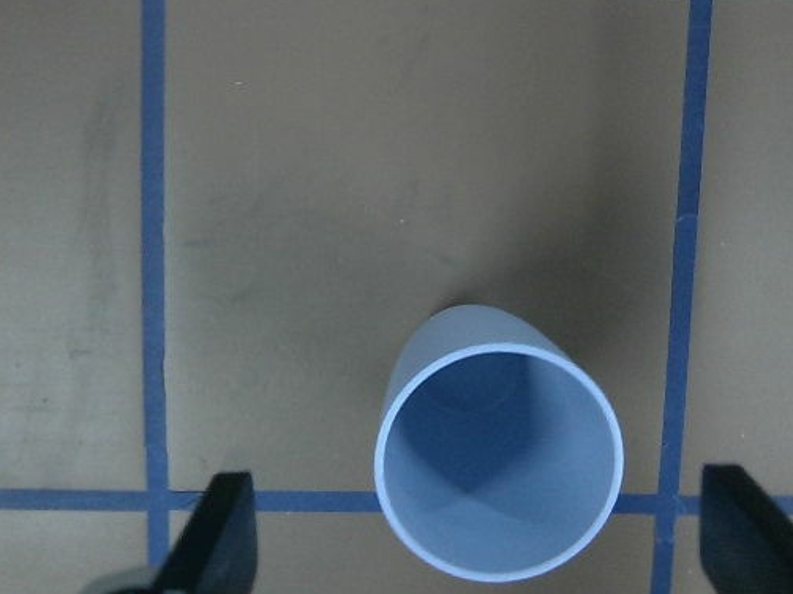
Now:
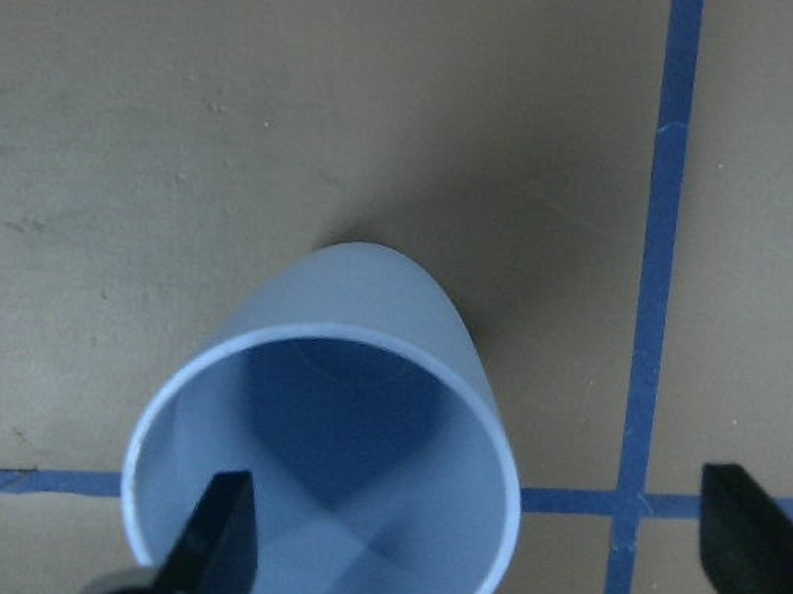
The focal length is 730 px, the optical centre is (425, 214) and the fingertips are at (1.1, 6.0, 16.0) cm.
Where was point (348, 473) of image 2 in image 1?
[476, 470]
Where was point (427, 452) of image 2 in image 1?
[537, 449]
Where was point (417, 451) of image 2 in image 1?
[530, 448]
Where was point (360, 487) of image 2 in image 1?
[488, 479]
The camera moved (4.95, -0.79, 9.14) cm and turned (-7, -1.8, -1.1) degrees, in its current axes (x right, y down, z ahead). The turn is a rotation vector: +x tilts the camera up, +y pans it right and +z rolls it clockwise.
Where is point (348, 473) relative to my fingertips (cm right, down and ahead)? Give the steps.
In image 1: (476, 470)
Lens distortion: small
With the camera's turn undone = (476, 470) rotated by (7, 1.8, 1.1) degrees = (493, 375)
Disparity in x = 493 − 348 = 145 px
Pixels from centre = 493 − 425 = 68 px
Depth = (focal length × move right − pixels from centre × move ahead) / disparity = (730 × 4.95 − 68 × 9.14) / 145 = (3613.5 − 621.52) / 145 = 2991.98 / 145 = 20.6 cm
Right of the camera = (x − centre x) × depth / focal length = (348 − 425) × 20.6 / 730 = -2.2 cm
Down from the camera = (y − centre y) × depth / focal length = (473 − 214) × 20.6 / 730 = 7.3 cm
Offset = (right, down, depth) − fingertips = (-2.2, 7.3, 20.6) − (1.1, 6.0, 16.0) = (-3.3, 1.3, 4.6) cm
Between the fingers? no
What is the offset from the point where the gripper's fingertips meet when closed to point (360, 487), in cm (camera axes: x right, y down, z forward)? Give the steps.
In image 1: (488, 479)
Lens distortion: small
With the camera's turn undone = (488, 479) rotated by (7, 1.8, 1.1) degrees = (504, 384)
Disparity in x = 504 − 360 = 144 px
Pixels from centre = 504 − 425 = 79 px
Depth = (focal length × move right − pixels from centre × move ahead) / disparity = (730 × 4.95 − 79 × 9.14) / 144 = (3613.5 − 722.06) / 144 = 2891.44 / 144 = 20.1 cm
Right of the camera = (x − centre x) × depth / focal length = (360 − 425) × 20.1 / 730 = -1.8 cm
Down from the camera = (y − centre y) × depth / focal length = (487 − 214) × 20.1 / 730 = 7.5 cm
Offset = (right, down, depth) − fingertips = (-1.8, 7.5, 20.1) − (1.1, 6.0, 16.0) = (-2.9, 1.5, 4.1) cm
Between the fingers? no
